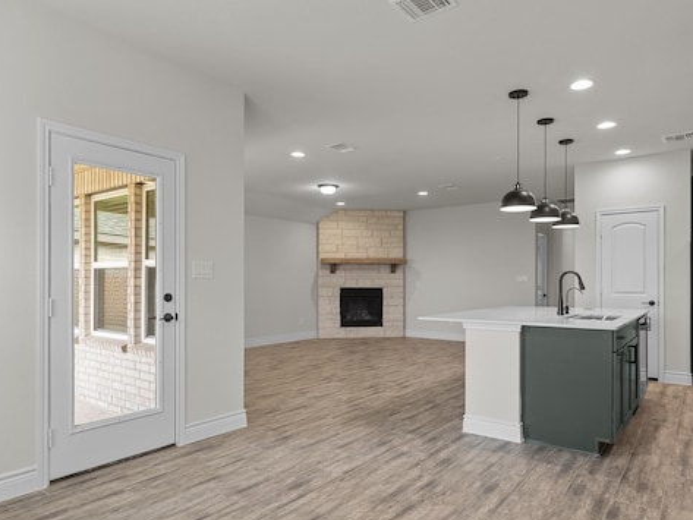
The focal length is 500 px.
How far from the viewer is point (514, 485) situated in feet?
9.22

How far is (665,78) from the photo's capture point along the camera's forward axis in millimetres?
3707

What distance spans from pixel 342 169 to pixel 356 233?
3575 millimetres

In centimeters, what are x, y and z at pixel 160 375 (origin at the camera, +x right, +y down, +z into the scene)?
(-128, 80, 346)

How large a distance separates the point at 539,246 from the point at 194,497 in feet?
26.7

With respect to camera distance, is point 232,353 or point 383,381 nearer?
point 232,353

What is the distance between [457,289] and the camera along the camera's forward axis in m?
9.91

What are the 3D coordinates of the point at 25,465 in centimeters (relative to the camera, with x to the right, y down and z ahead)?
(-177, 114, 279)

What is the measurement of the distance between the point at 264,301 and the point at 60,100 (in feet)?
21.5

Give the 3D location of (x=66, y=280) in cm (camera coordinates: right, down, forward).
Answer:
(-164, 12, 300)

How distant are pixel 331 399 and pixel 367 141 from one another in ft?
9.12

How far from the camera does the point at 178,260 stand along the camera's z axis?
3573 mm

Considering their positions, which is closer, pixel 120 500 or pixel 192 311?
pixel 120 500

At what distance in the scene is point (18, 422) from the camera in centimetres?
278

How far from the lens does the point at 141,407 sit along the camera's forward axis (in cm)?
337

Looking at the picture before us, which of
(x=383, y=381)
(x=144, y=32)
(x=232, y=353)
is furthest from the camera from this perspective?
(x=383, y=381)

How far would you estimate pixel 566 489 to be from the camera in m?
2.73

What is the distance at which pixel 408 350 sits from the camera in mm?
8334

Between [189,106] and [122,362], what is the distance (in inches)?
73.5

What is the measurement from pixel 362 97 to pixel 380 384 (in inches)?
123

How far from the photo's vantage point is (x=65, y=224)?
300 centimetres

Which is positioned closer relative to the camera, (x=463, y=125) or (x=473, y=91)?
(x=473, y=91)

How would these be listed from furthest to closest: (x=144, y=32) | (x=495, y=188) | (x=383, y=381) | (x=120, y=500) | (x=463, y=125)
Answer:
(x=495, y=188) > (x=383, y=381) > (x=463, y=125) > (x=144, y=32) > (x=120, y=500)
